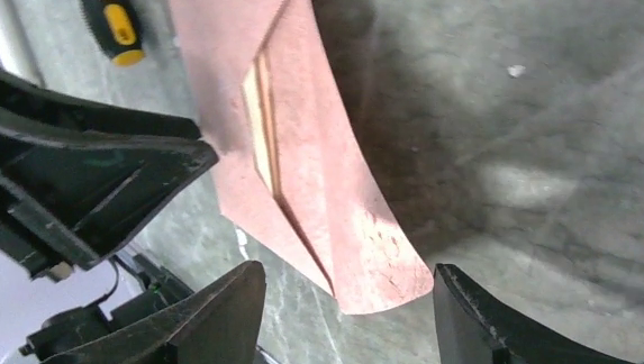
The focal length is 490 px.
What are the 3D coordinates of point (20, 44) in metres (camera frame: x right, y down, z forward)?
(-0.328, -0.150, 0.574)

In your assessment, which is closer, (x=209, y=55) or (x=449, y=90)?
(x=449, y=90)

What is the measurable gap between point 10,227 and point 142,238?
0.371 metres

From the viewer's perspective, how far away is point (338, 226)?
214mm

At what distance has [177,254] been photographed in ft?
1.613

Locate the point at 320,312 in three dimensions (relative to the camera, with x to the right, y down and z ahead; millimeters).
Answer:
(0, 77, 286)

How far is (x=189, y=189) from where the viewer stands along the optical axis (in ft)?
1.217

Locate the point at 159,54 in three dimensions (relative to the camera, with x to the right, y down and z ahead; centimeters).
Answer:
(-9.5, -7.4, 30.0)

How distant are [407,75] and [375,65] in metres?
0.014

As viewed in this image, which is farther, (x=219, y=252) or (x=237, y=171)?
(x=219, y=252)

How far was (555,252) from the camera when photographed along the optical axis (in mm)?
135

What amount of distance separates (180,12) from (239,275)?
169 mm

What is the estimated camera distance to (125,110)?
27.4 cm

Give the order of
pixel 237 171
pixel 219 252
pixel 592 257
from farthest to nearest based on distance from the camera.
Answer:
pixel 219 252 > pixel 237 171 > pixel 592 257

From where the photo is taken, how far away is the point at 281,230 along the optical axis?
27.1 cm

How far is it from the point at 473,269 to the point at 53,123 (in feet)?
0.697

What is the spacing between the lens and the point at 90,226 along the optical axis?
0.250 meters

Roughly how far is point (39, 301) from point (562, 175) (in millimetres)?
836

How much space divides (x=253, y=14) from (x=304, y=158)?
0.062m

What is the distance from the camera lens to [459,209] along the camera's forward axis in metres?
0.159

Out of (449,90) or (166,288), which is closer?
(449,90)

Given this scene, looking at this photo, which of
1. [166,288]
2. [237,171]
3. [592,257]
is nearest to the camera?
[592,257]

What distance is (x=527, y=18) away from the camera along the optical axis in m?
0.114
